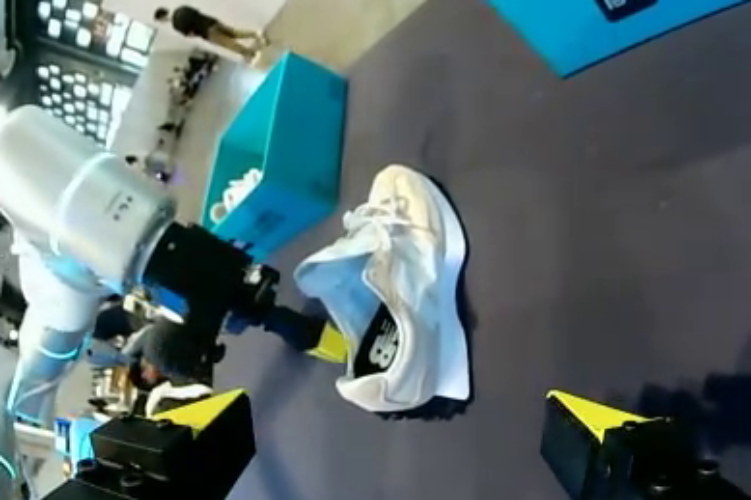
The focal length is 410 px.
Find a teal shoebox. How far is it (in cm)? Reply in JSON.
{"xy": [284, 134], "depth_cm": 62.4}
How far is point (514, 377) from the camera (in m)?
0.349
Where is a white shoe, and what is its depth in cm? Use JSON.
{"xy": [387, 278], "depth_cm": 36.9}
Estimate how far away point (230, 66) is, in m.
5.702
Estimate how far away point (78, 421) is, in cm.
223.8
